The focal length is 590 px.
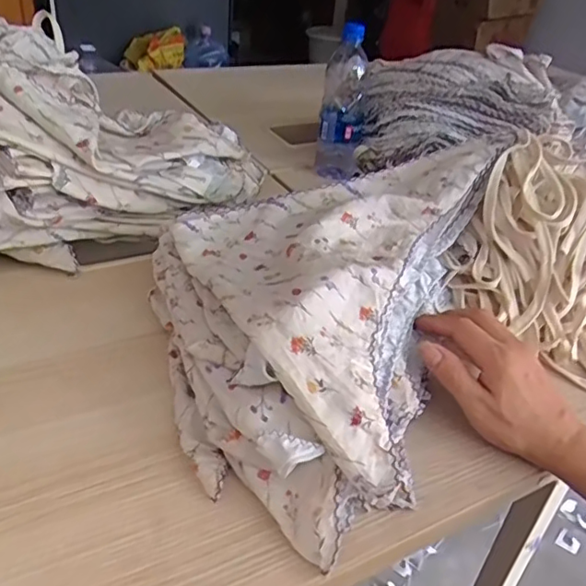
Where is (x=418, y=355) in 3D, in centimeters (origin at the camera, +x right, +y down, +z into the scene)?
(10.5, 5.2, 49.1)

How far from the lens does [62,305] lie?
0.58 metres

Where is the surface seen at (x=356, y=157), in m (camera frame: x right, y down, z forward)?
(0.094, -0.203, 0.878)

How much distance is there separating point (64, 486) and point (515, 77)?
2.390 feet

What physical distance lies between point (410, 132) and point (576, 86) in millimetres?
644

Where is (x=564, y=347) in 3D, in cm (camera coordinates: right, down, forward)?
(26.9, 5.4, 58.2)

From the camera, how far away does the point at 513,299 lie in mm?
583

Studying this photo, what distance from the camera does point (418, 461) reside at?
0.46m

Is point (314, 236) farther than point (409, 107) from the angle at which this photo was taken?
No

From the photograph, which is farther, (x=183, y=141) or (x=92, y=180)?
(x=183, y=141)

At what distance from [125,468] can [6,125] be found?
0.34 metres

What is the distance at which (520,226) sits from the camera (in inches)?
23.16

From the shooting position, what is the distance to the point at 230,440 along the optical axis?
40.9 centimetres

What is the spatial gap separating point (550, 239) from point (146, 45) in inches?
93.11

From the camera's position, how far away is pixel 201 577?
1.198ft

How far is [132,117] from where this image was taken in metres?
0.76

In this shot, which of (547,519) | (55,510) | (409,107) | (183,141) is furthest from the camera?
(409,107)

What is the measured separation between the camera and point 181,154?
65.1cm

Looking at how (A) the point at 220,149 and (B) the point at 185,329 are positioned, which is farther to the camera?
(A) the point at 220,149

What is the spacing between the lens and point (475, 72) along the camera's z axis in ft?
2.61

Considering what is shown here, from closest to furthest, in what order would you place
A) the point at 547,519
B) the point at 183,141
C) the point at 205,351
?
1. the point at 205,351
2. the point at 547,519
3. the point at 183,141

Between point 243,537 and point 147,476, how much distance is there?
0.08m

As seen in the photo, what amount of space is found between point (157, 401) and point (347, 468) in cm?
17.7
